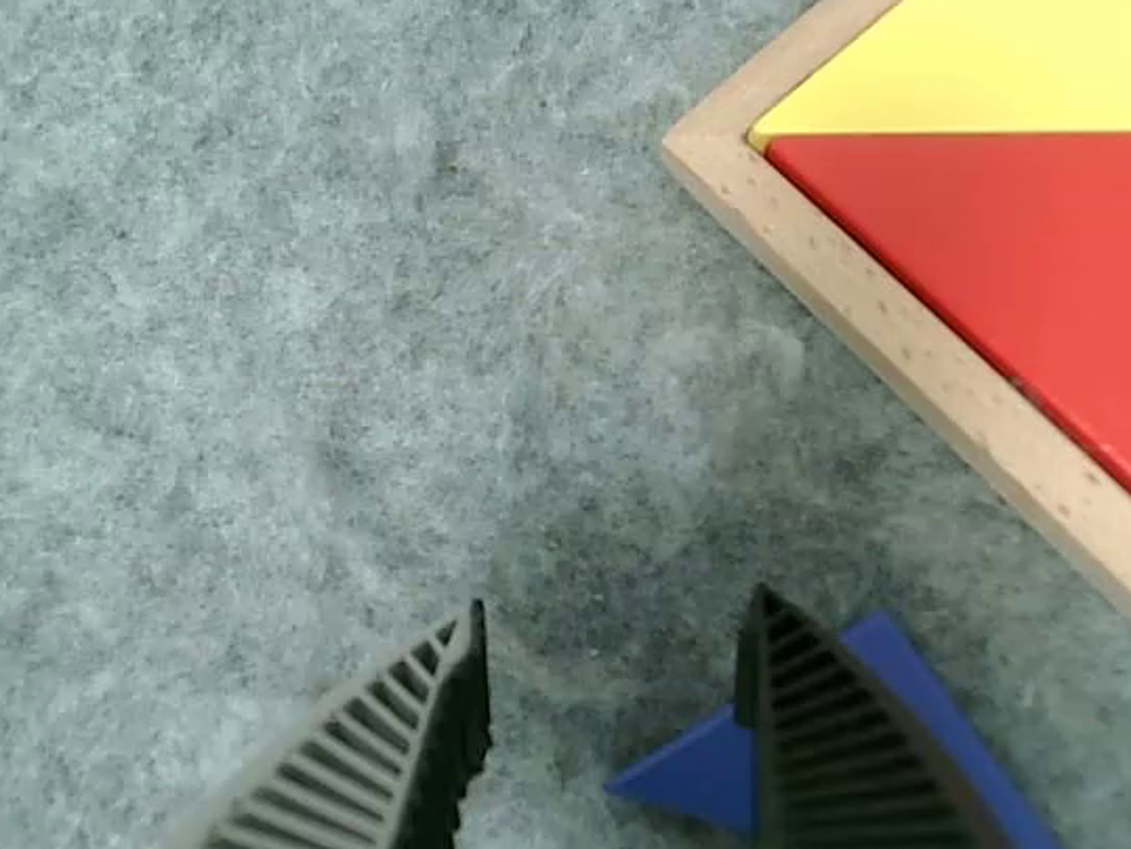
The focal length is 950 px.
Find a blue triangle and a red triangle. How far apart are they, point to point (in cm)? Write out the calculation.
Blue triangle: at (701, 776), depth ≈ 13.3 cm
Red triangle: at (1079, 255), depth ≈ 13.1 cm
Difference across the image ≈ 8.8 cm
Depth difference = 13.3 - 13.1 = 0.2 cm
Total distance = √(difference across the image² + depth difference²) = √(8.8² + 0.2²) = 8.8 cm
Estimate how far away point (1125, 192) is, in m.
0.131
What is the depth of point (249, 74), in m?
0.175
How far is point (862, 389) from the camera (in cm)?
13.9
